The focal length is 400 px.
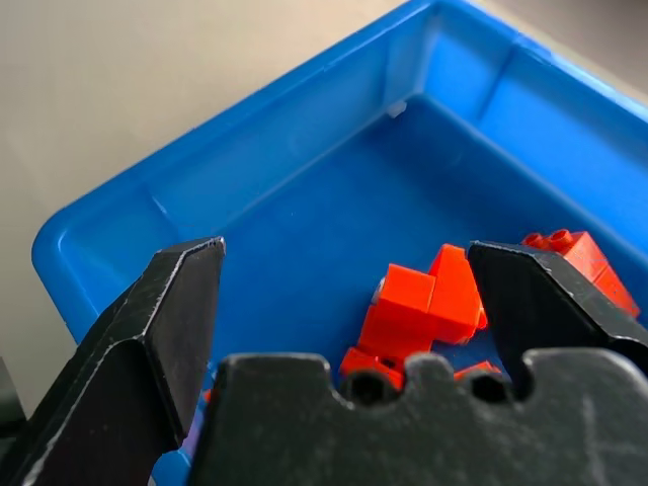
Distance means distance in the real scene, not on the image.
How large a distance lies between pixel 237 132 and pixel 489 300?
12.6 centimetres

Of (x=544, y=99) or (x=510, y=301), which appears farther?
(x=544, y=99)

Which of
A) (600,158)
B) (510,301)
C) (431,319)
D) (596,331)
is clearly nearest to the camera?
(596,331)

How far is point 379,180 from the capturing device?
0.22m

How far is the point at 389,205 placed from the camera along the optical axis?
0.22m

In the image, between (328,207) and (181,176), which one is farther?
(328,207)

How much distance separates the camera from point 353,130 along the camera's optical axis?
0.773 ft

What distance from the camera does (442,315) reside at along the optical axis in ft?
0.48

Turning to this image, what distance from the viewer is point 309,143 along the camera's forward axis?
0.708ft

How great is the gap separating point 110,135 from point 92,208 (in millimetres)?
119

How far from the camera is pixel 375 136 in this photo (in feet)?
0.78

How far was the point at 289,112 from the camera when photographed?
7.39 inches

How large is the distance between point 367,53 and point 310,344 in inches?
5.69

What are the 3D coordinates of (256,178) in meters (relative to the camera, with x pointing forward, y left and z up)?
(0.204, 0.031, 0.032)

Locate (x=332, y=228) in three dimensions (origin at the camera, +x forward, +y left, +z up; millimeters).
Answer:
(211, -8, 7)

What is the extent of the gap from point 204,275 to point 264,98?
11.4 cm

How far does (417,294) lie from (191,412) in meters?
0.10

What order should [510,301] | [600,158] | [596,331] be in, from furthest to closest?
[600,158] → [510,301] → [596,331]

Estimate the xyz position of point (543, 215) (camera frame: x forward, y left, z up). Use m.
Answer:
(0.209, -0.118, 0.014)

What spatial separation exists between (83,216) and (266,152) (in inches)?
3.35

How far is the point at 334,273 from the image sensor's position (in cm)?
20.0

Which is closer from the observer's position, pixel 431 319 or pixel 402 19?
pixel 431 319

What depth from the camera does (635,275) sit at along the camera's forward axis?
0.19 metres
